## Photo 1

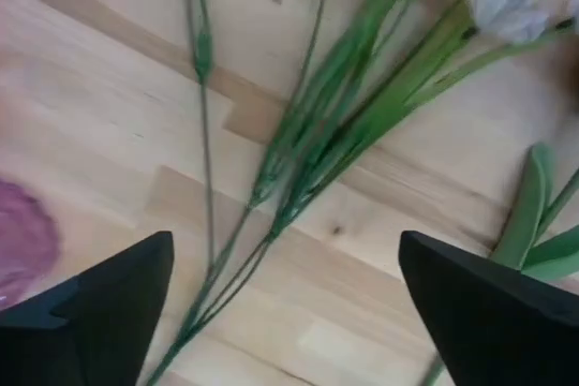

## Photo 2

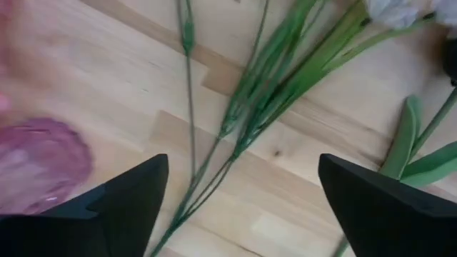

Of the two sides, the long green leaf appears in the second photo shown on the right.
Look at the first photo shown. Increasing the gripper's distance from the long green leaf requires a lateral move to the left.
